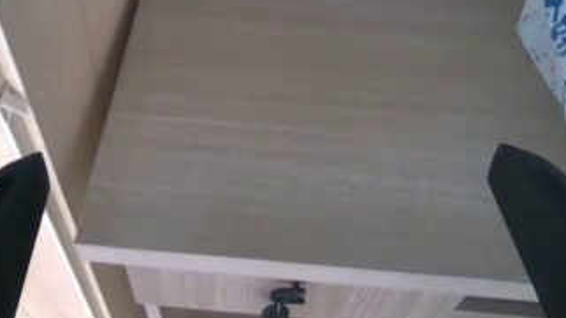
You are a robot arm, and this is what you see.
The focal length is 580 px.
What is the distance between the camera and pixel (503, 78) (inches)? 22.7 inches.
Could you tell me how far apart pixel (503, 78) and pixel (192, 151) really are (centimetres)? 30.6 centimetres.
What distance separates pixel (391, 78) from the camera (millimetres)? 561 millimetres.
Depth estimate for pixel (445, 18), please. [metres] 0.622 metres.
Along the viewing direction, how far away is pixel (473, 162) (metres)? 0.509 metres.
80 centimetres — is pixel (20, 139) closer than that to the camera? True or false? True.
